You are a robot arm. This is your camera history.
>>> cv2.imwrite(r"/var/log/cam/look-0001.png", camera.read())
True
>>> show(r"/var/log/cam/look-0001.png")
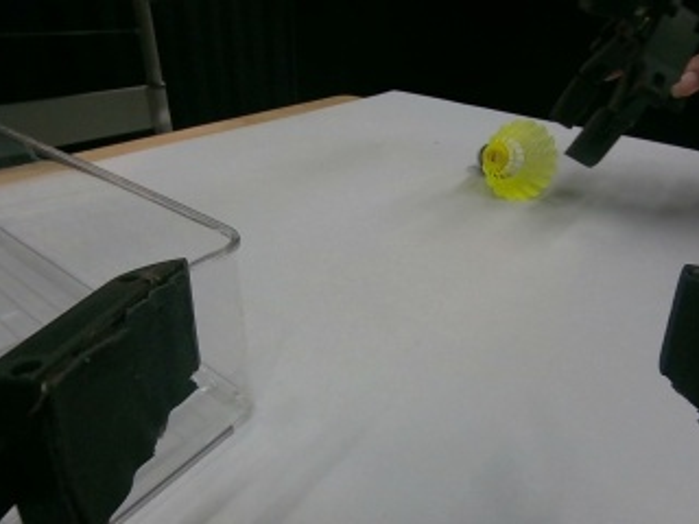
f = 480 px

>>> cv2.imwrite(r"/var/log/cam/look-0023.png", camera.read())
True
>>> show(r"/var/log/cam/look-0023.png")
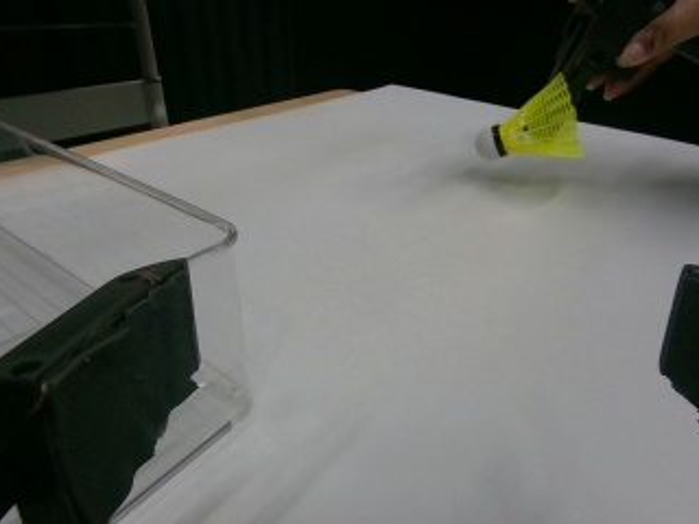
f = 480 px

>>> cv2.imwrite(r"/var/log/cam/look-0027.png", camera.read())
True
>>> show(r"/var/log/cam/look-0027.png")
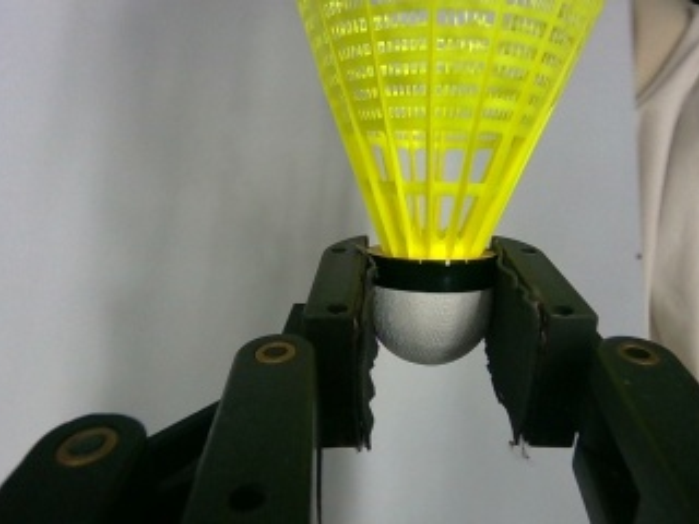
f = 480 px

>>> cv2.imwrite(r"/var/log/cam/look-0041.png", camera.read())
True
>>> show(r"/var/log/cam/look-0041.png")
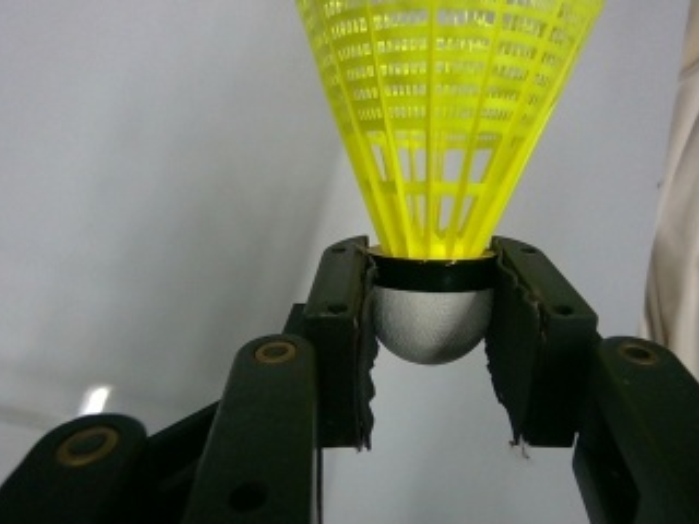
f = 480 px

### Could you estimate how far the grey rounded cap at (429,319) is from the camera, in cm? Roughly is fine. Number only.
9

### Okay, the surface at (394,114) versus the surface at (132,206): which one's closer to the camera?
surface at (394,114)

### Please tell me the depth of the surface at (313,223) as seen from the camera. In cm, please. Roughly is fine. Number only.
23

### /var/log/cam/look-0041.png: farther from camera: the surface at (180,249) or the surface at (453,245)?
surface at (180,249)

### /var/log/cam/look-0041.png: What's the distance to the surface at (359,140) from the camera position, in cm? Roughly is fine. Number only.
9

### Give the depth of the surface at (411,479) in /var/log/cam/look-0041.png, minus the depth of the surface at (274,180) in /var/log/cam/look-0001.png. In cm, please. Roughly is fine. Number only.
-19

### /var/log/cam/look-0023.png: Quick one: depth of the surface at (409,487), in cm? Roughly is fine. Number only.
16

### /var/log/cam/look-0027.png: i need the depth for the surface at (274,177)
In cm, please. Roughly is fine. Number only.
20

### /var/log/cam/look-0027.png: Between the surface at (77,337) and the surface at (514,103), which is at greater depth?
surface at (77,337)

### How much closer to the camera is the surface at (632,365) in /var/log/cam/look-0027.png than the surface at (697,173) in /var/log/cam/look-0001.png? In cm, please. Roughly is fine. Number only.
40

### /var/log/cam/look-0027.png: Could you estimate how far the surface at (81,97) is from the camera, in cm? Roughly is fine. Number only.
21

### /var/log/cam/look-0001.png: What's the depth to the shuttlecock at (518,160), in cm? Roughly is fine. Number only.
39

